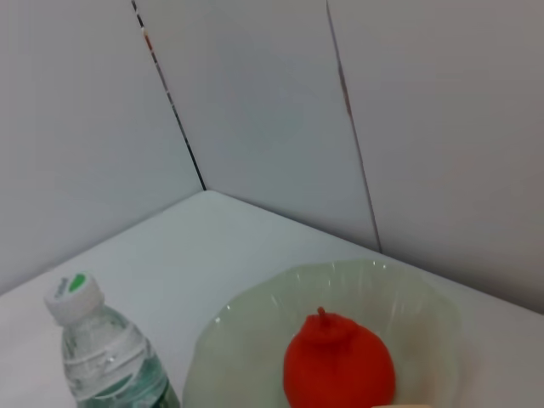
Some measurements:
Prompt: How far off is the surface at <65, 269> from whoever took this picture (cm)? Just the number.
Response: 76.7

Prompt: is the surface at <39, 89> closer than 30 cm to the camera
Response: No.

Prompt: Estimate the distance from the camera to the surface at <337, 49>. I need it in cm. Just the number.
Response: 50.3

